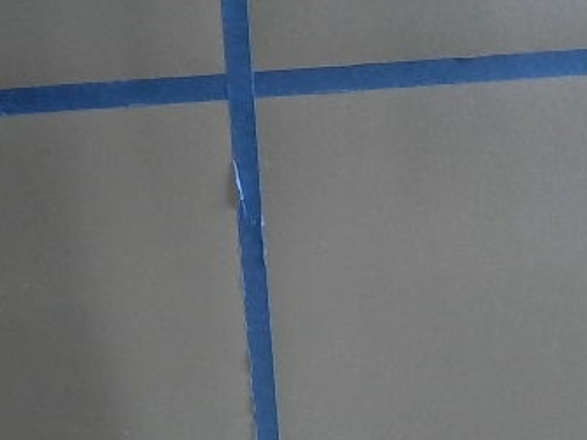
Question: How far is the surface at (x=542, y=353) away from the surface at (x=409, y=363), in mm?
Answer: About 56 mm

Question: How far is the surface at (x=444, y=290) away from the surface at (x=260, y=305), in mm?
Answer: About 75 mm

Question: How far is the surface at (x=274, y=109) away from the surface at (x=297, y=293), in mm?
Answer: About 73 mm

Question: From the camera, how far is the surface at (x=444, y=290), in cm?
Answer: About 32.7 cm

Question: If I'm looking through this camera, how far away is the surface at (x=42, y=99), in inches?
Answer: About 12.3 in

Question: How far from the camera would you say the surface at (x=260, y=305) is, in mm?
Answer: About 324 mm

